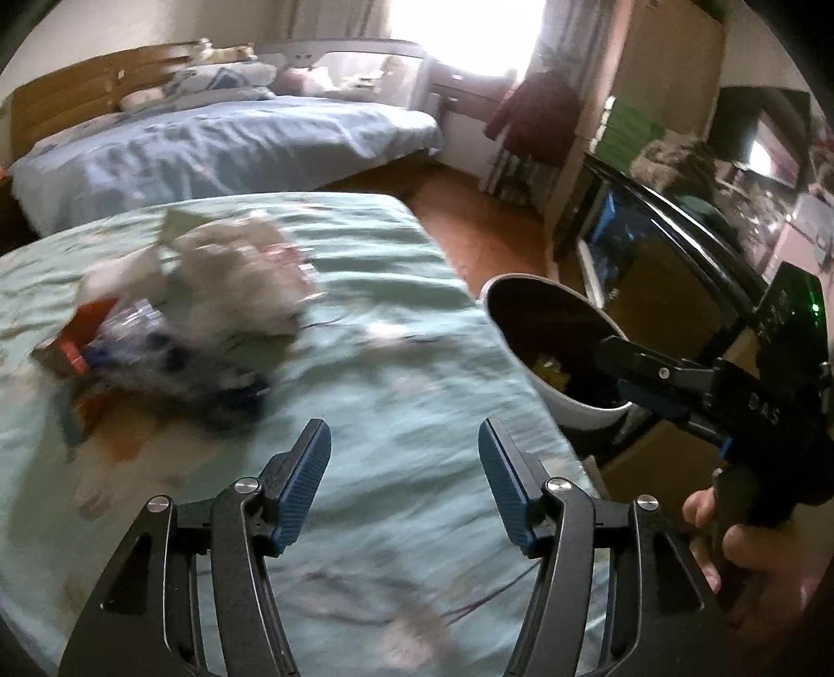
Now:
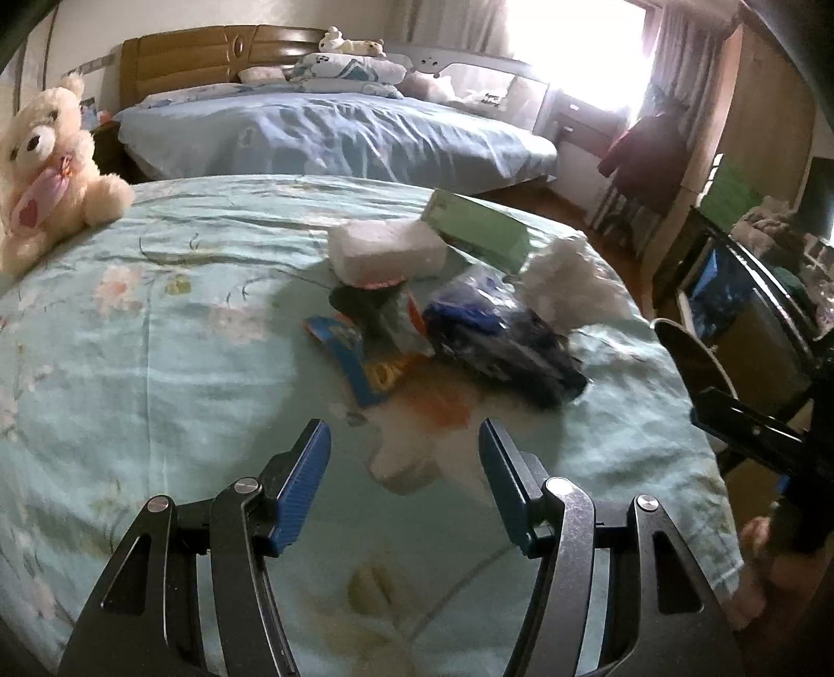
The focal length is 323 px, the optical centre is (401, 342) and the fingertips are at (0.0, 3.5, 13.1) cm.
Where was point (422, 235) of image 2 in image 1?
[142, 266]
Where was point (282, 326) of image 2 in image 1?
[43, 382]
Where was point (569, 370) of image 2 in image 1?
[216, 389]
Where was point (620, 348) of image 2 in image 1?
[388, 330]
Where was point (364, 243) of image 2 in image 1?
[90, 290]
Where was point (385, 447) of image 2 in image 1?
[83, 481]
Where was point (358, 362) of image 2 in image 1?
[68, 407]
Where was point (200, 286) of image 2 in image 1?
[8, 358]
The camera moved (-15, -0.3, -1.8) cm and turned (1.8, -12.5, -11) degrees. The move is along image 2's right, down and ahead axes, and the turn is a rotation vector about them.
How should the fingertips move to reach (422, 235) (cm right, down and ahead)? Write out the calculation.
Match in image 1: (142, 266)
Lens distortion: too large to triangulate
Depth: about 23.3 cm
Right of the camera: about 1.6 cm
Down from the camera: about -8.1 cm
Offset = (right, down, depth) - fingertips = (1.6, -8.1, 23.3) - (0.0, 3.5, 13.1) = (1.6, -11.6, 10.2) cm
Would the fingertips close on that exact spot? no
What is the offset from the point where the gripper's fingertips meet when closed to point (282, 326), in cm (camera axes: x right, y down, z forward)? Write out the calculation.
Match in image 1: (43, 382)
Lens distortion: too large to triangulate
Depth: about 18.3 cm
Right of the camera: about -7.1 cm
Down from the camera: about -0.9 cm
Offset = (right, down, depth) - fingertips = (-7.1, -0.9, 18.3) - (0.0, 3.5, 13.1) = (-7.1, -4.4, 5.2) cm
Would the fingertips close on that exact spot? no
